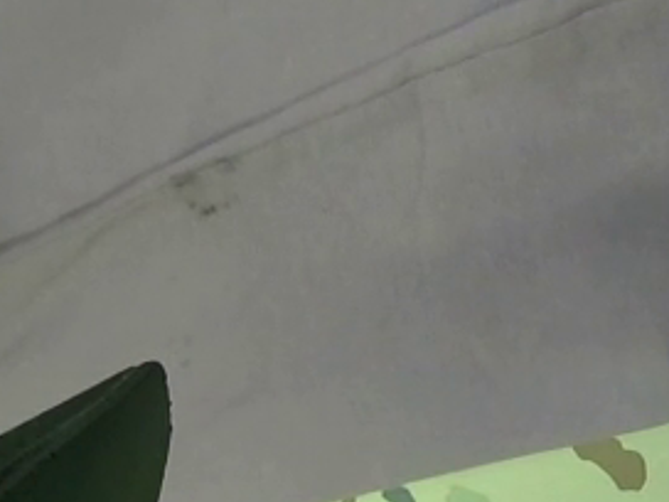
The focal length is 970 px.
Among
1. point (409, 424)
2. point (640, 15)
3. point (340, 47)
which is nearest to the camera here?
point (640, 15)

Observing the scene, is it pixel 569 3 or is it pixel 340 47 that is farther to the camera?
pixel 340 47

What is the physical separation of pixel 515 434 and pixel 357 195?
72 mm

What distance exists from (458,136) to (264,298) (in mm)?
71

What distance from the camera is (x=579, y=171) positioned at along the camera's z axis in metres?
0.215

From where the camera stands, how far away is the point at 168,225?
0.873 feet

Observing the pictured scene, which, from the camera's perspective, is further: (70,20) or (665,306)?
(70,20)

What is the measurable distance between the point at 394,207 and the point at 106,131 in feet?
0.268

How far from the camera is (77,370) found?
295 mm

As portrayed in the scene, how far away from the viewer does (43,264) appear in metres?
0.287

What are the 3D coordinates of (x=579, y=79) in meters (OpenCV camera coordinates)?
(0.054, -0.038, 0.209)

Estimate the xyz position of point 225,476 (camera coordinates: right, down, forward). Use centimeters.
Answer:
(-3.1, 6.5, 28.6)

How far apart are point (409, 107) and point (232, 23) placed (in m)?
0.049

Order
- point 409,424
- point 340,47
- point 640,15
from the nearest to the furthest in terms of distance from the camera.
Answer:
point 640,15 < point 340,47 < point 409,424

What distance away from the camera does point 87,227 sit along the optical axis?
0.277m

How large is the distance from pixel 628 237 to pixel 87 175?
146 millimetres

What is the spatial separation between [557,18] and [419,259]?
6.7cm

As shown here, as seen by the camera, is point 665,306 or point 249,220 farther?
point 249,220

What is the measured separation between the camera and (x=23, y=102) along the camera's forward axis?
273mm

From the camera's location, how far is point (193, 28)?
0.804 feet

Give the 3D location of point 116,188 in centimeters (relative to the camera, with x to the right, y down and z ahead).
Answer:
(-5.8, -1.7, 26.9)

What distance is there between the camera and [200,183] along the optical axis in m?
0.258

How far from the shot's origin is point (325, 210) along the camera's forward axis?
24.5 cm
